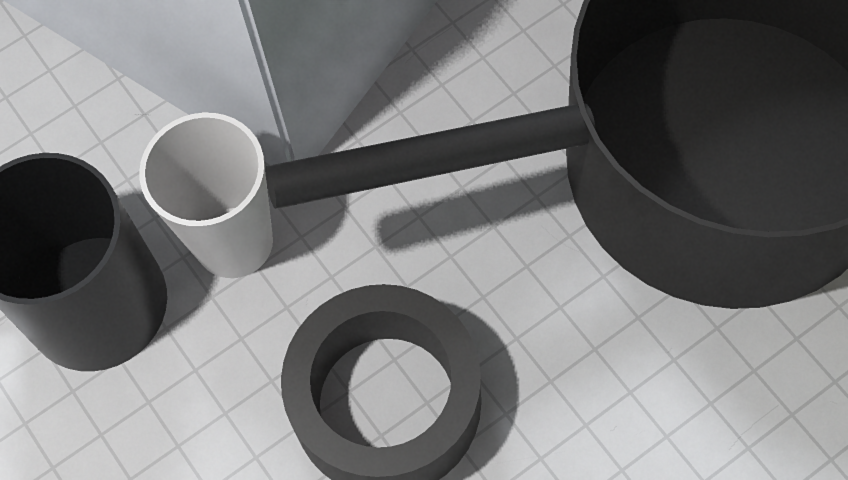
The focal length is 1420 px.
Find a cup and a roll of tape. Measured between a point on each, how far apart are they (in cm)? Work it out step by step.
Cup: at (209, 186), depth ≈ 82.3 cm
Roll of tape: at (358, 328), depth ≈ 79.2 cm
Offset across the image ≈ 11.9 cm
Depth offset = 82.3 − 79.2 = 3.1 cm
Total distance = √(offset across the image² + depth offset²) = √(11.9² + 3.1²) = 12.3 cm
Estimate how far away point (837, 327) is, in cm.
80.9
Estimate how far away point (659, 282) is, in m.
0.811
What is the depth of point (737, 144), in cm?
85.1
